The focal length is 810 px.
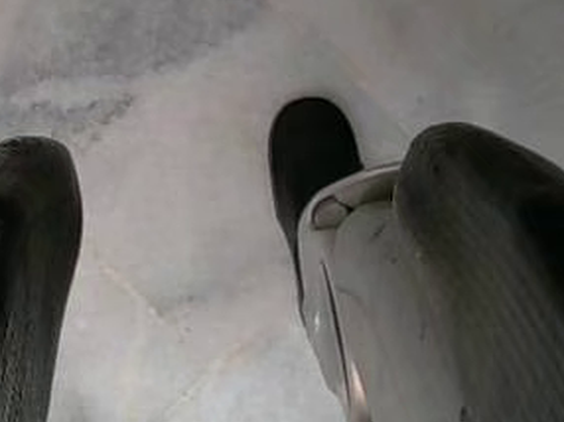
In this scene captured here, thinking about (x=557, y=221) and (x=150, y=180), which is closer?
(x=557, y=221)

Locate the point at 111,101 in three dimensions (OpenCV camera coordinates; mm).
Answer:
(-142, -91, 656)

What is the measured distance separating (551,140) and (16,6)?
17.76 inches

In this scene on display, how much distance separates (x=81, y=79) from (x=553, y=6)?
1.266 ft

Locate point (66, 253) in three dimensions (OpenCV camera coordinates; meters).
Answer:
(-0.025, 0.005, 0.093)

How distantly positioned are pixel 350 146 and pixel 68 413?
328 mm

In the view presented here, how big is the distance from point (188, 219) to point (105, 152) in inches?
3.50

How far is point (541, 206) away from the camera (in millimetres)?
78

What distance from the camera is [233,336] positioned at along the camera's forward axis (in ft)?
2.25

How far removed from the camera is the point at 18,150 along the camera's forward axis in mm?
87

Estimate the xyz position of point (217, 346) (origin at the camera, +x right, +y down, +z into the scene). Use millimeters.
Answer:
(-55, 111, 688)

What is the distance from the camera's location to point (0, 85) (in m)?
0.65

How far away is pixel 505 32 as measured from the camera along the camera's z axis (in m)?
0.66

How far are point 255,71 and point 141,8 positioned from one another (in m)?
0.11

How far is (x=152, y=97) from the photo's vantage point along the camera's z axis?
656mm

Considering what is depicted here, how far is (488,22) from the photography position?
2.148ft

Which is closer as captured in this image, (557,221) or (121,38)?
(557,221)

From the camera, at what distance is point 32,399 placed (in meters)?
0.08

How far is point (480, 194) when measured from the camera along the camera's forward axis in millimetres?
84

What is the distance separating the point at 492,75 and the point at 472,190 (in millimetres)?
604
